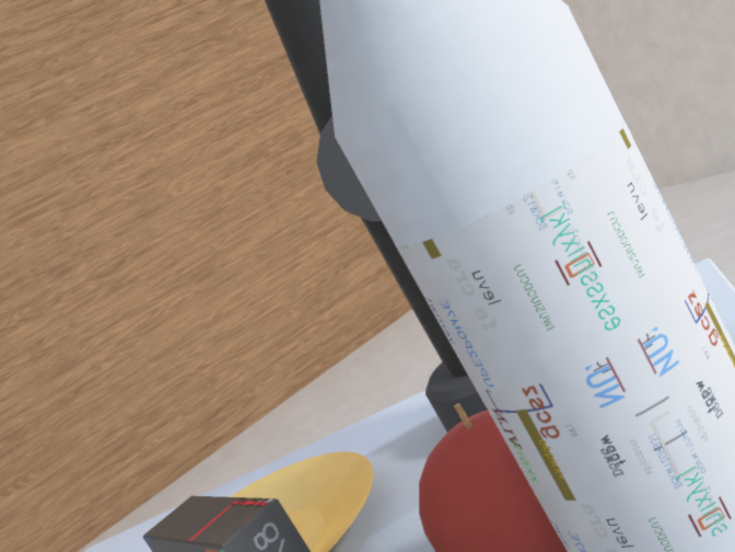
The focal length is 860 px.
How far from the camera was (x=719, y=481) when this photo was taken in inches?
9.16

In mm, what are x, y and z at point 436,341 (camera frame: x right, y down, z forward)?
(39, 37, 483)

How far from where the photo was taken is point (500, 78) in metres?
0.213

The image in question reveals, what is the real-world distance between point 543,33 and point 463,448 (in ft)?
0.528

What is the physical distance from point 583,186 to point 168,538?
218 mm

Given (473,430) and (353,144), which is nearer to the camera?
(353,144)

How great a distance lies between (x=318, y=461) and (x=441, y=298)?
0.324 meters

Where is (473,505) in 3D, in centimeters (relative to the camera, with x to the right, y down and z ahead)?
(3.7, 8.1, 30.3)

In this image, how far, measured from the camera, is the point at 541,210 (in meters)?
0.218

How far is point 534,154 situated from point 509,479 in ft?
0.439

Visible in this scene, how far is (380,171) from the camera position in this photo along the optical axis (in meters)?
0.232

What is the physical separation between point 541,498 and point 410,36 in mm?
143

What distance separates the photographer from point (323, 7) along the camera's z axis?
23.9cm

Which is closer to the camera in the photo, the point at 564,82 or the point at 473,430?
the point at 564,82

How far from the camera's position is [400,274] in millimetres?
475

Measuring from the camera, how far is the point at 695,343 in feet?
0.759

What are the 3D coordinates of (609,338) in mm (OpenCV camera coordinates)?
(64, 17, 224)

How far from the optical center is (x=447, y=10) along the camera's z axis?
0.705ft

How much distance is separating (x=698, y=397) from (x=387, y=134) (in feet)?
0.362

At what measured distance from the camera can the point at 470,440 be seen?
12.54 inches
